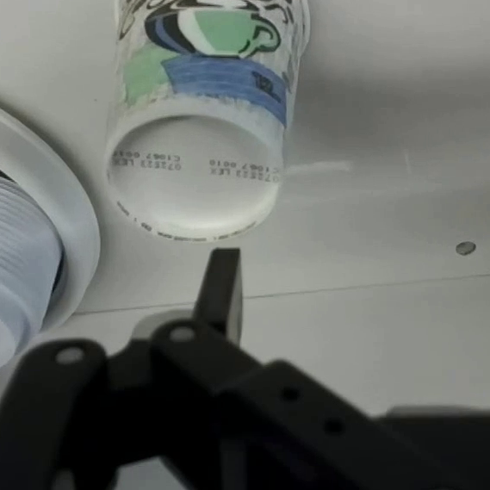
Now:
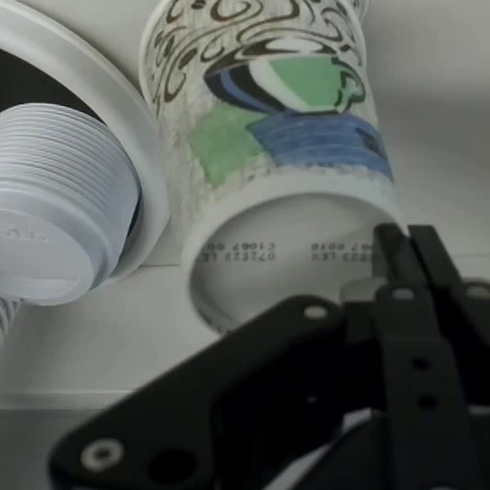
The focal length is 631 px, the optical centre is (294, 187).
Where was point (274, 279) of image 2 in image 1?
hidden
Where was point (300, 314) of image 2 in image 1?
on the gripper
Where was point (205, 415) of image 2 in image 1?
on the gripper
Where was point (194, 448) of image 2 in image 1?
on the gripper
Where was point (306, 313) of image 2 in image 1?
on the gripper
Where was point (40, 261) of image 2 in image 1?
out of view
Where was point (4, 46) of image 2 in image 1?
out of view
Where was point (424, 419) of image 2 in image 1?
on the gripper
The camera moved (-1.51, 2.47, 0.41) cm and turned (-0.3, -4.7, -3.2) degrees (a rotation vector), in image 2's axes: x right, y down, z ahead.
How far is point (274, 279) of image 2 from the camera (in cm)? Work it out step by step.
Match in image 1: hidden, so can't triangulate
Depth by eye ≈ 16.6 cm
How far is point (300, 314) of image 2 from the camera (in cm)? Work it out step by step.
Match in image 1: it moves with the camera, so can't triangulate
Depth by eye ≈ 11.8 cm
